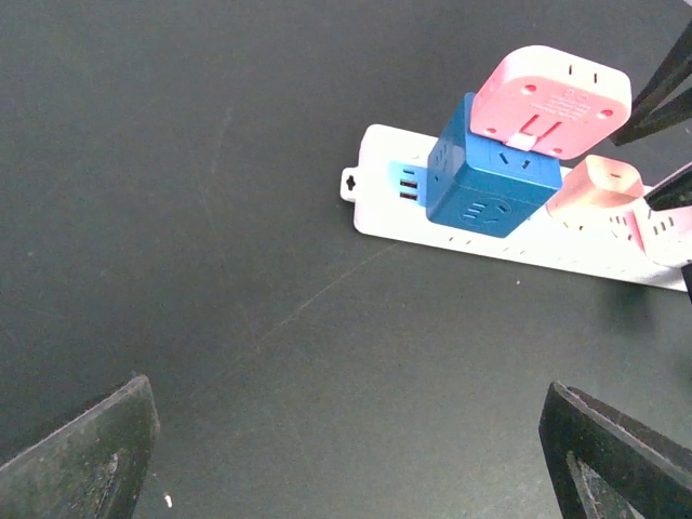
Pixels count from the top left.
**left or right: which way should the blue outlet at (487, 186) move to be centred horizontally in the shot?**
left

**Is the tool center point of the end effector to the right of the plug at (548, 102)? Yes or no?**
no

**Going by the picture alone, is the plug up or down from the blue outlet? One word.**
up

